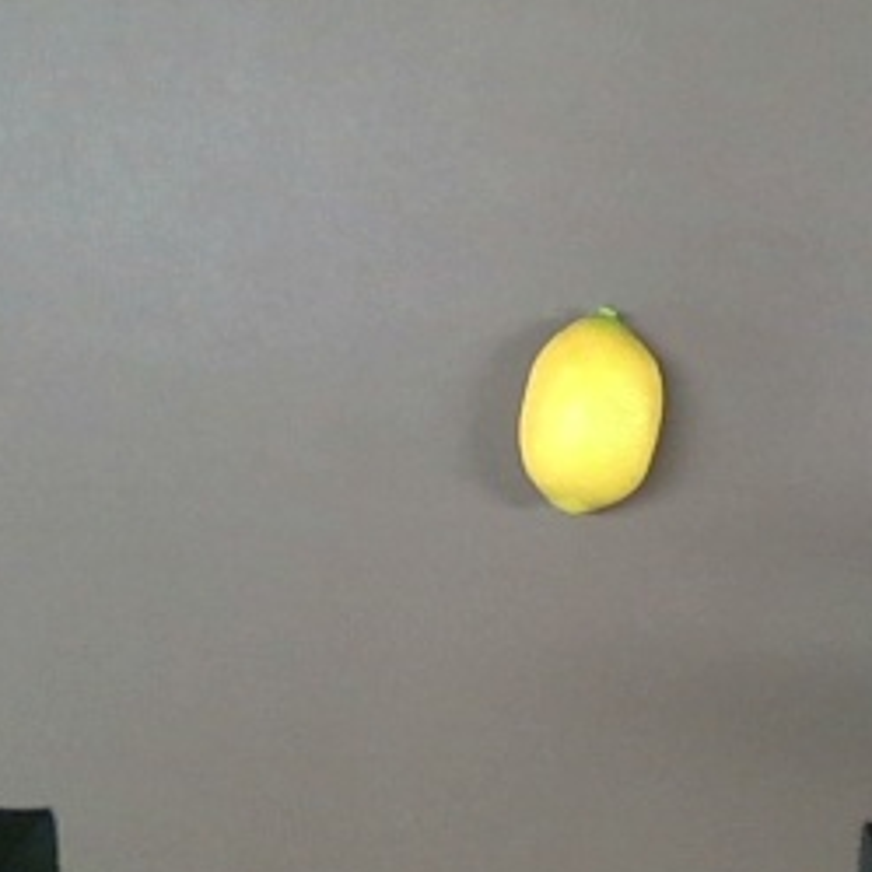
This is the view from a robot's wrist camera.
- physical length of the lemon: 9 centimetres
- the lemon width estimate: 6 centimetres
